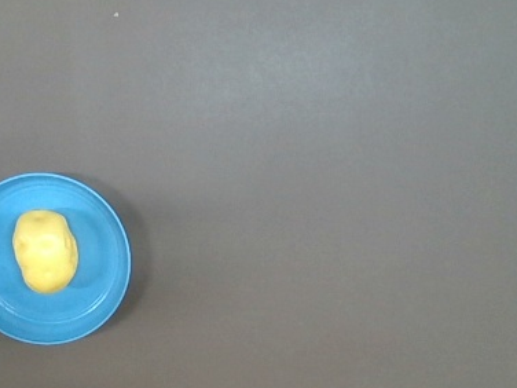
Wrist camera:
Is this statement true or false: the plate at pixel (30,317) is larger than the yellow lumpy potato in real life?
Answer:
True.
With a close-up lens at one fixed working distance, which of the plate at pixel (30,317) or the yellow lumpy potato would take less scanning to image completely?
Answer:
The yellow lumpy potato.
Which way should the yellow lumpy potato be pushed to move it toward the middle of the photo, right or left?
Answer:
Right.
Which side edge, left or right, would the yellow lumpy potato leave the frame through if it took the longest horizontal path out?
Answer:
Right.
